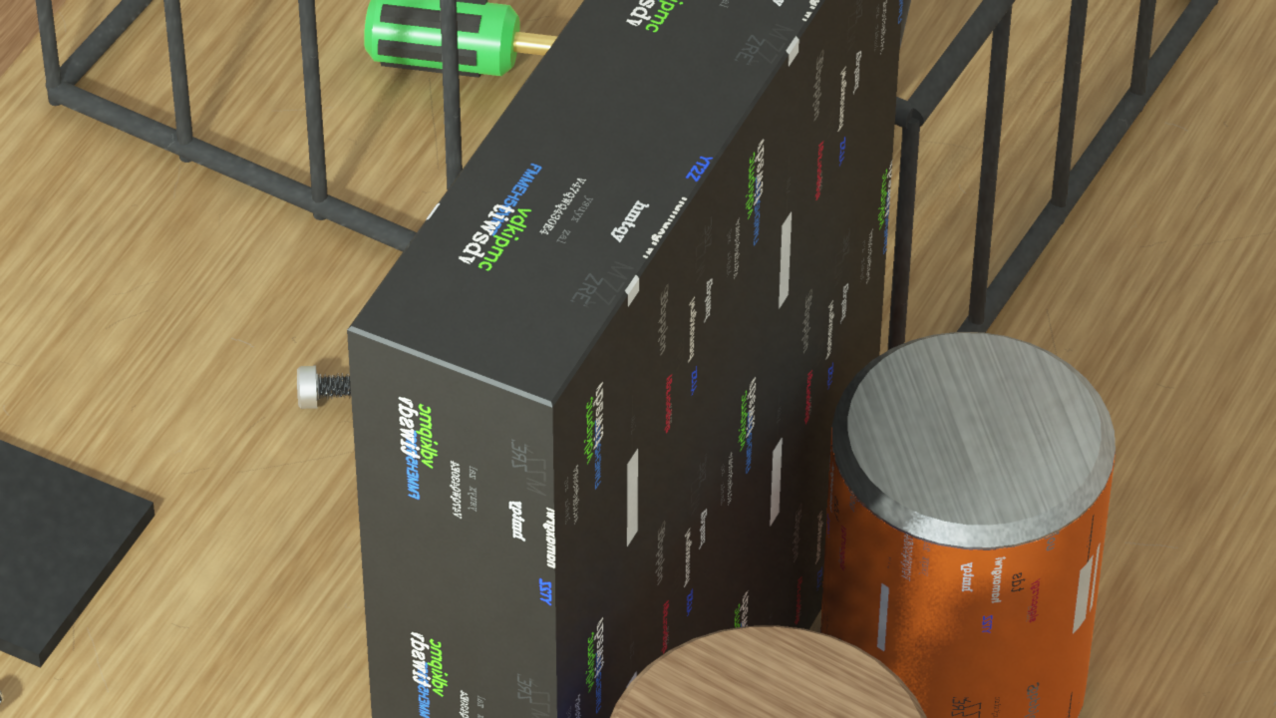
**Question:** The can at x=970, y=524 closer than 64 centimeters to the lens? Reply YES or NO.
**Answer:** NO

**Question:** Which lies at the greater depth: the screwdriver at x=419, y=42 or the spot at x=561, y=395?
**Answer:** the screwdriver at x=419, y=42

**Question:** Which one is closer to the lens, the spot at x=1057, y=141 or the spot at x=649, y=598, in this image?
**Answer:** the spot at x=649, y=598

